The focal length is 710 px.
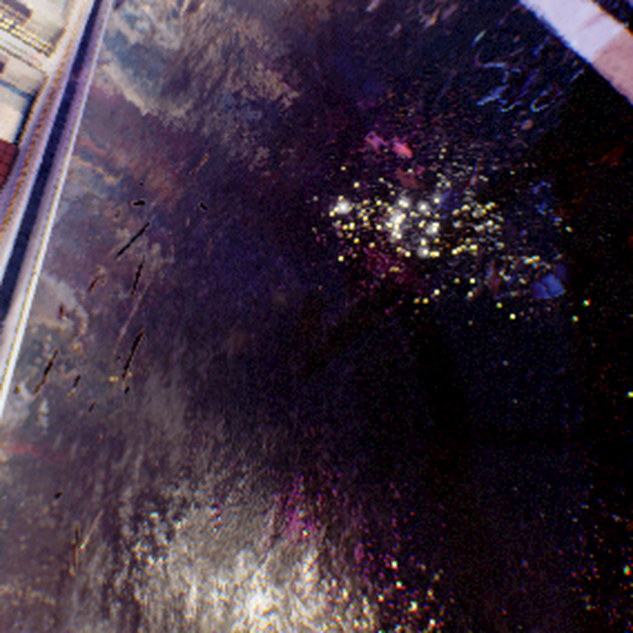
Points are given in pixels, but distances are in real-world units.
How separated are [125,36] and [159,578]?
829 cm

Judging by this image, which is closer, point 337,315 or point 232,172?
point 337,315

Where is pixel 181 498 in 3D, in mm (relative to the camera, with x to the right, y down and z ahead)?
(-582, 725, 3146)

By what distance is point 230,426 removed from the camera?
3.06 m

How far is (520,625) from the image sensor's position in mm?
1805

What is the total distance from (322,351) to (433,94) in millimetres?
1105

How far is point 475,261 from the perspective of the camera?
2.30m

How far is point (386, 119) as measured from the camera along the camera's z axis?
3.02 metres

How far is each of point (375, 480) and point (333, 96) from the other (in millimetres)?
1980

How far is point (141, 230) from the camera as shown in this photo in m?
5.06

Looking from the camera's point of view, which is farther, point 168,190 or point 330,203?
point 168,190

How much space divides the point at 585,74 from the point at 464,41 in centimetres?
71

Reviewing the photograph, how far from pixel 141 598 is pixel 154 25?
6.87 metres

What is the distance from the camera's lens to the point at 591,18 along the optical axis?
7.49 ft

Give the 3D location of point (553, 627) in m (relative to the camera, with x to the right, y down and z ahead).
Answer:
(0.48, 0.62, 1.74)

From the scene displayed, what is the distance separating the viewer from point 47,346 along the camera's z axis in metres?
5.72

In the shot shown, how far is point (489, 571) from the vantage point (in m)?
1.91

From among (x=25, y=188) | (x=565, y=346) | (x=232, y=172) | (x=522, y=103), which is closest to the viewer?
(x=565, y=346)

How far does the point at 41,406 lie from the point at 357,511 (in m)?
3.57

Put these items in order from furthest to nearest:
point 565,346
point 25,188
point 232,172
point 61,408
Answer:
point 25,188
point 61,408
point 232,172
point 565,346

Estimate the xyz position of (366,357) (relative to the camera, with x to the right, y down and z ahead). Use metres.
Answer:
(0.16, 0.12, 2.54)

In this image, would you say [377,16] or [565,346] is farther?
[377,16]

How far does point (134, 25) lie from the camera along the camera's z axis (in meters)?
9.17
